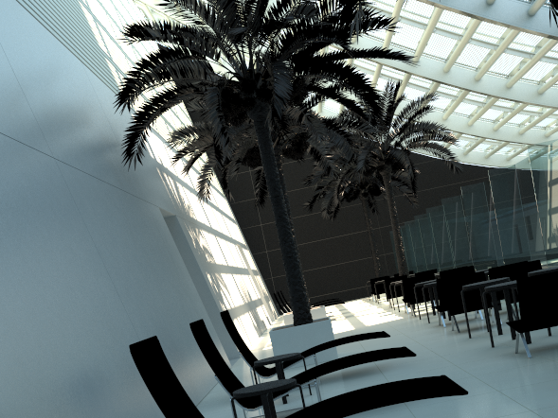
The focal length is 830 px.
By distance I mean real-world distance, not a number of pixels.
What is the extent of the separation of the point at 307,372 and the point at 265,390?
175 cm

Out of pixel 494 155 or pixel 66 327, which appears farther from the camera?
pixel 494 155

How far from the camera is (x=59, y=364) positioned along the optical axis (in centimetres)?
632

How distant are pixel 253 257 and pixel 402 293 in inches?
558

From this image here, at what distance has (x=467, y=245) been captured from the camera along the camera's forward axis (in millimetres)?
21410

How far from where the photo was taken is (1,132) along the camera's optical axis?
792 cm

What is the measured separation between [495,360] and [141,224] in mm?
6109

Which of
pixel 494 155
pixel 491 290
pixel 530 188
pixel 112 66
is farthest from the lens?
pixel 494 155

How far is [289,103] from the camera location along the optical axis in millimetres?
13894

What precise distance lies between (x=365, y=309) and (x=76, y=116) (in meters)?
16.6

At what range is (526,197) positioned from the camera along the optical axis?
1541 cm

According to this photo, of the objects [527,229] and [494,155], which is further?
[494,155]

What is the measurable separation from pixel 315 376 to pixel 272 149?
22.0 feet

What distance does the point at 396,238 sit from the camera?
26752 mm

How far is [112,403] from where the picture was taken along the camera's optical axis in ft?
23.4

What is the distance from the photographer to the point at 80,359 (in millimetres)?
6870

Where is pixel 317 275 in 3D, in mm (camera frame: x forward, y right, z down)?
(38148, 1784, 3056)

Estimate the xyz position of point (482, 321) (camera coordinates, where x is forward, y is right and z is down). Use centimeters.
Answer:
(1443, 358, 195)

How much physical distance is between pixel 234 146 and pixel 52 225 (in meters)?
10.0

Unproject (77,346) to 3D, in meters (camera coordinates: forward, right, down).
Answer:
(6.97, -1.72, 1.16)

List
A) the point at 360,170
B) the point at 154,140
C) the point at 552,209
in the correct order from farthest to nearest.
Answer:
1. the point at 360,170
2. the point at 154,140
3. the point at 552,209

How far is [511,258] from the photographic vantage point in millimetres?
15732

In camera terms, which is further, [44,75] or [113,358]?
[44,75]
